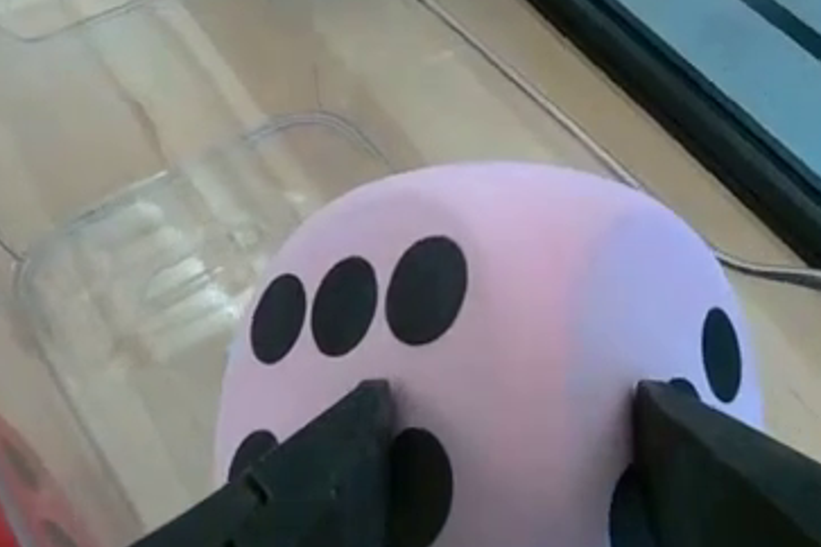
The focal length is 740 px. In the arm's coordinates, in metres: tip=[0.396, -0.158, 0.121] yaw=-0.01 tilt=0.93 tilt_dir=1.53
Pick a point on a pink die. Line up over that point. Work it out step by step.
Pink die: pixel (480, 374)
Spot straight below the gripper: (523, 413)
Gap right in the picture ≈ -0.007 m
Gap up in the picture ≈ 0.000 m
Picture right, in the arm's axes = (cos(yaw), sin(yaw)) = (cos(-0.01), sin(-0.01)) = (1.000, -0.010)
Picture up, in the arm's axes = (-sin(yaw), cos(yaw)) = (0.010, 1.000)
Move = gap right × picture right + gap up × picture up = -0.007 × (1.000, -0.010) + 0.000 × (0.010, 1.000) = (-0.007, 0.000) m
Target = tip + move = (0.396, -0.158) + (-0.007, 0.000) = (0.389, -0.158) m
Length of the move = √((-0.007)² + 0.000²) = 0.007 m
Lined up before the move (within 0.02 m)? 0.007 < 0.02, so yes
